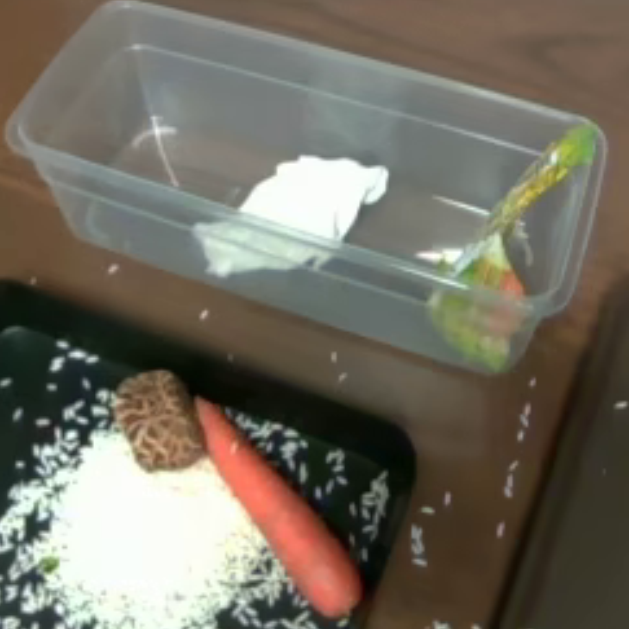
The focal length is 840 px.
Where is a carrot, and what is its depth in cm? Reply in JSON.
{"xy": [317, 562], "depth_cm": 39.5}
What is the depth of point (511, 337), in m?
0.439
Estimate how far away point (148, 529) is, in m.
0.428
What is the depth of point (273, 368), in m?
0.486
